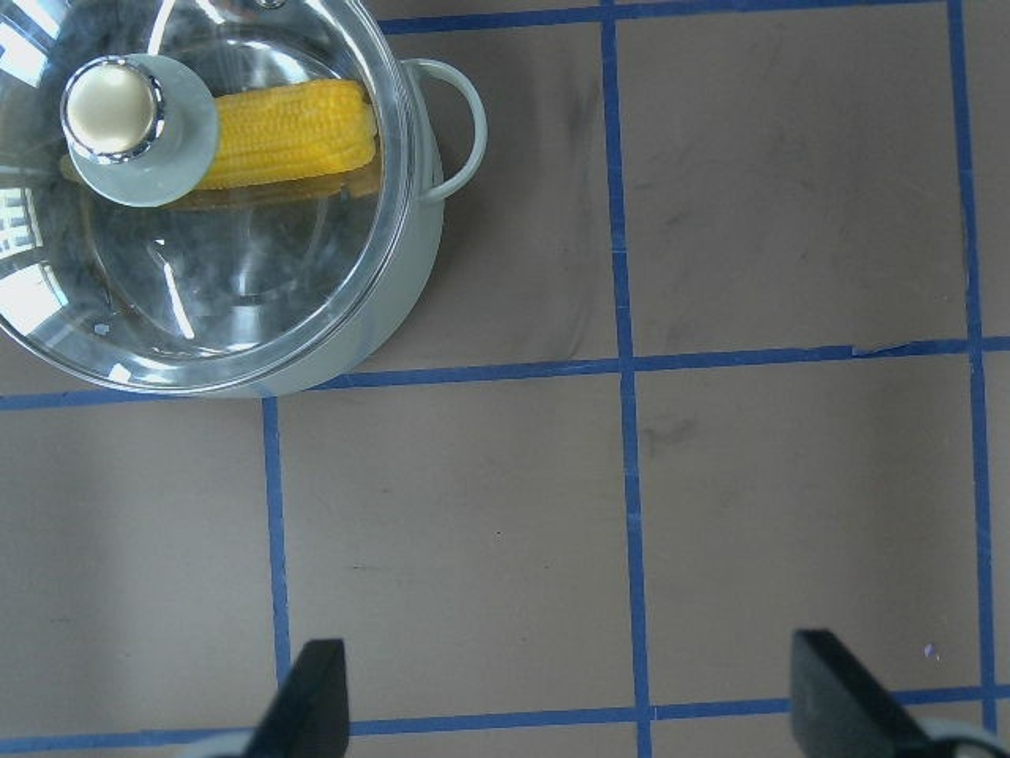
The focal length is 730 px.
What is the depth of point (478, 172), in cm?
49.1
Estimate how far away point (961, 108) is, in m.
0.489
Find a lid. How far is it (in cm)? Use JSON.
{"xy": [201, 291], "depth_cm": 44.4}
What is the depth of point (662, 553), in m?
0.495
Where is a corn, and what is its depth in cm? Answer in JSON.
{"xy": [306, 130], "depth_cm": 39.6}
